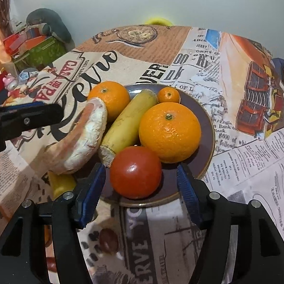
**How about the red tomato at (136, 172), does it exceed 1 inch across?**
yes

